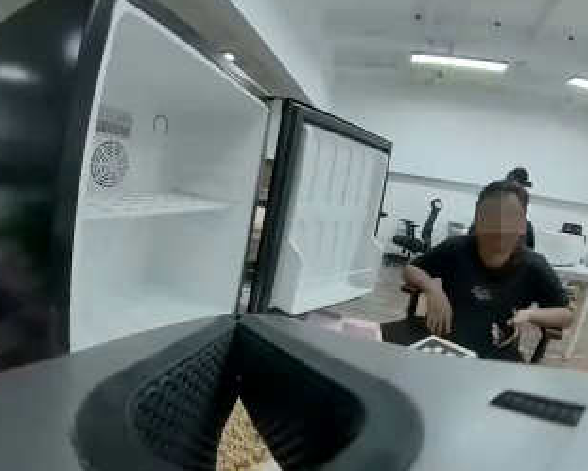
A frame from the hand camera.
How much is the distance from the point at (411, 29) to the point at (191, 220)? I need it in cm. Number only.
427.5
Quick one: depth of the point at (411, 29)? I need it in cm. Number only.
325.6
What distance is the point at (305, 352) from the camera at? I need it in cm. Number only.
8.8
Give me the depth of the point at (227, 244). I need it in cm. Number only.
55.7
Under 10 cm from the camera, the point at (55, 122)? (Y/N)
N
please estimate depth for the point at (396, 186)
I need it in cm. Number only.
464.5
